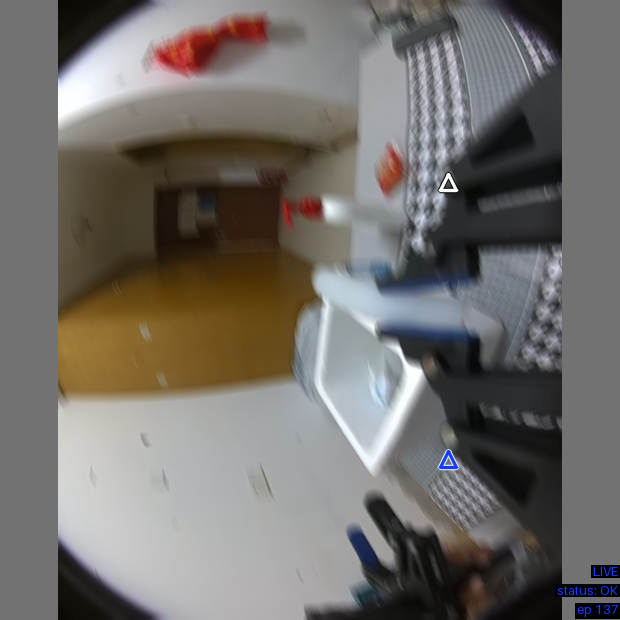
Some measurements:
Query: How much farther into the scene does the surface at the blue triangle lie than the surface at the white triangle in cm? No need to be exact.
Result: 24 cm
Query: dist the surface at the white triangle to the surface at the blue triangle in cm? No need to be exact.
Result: 42 cm
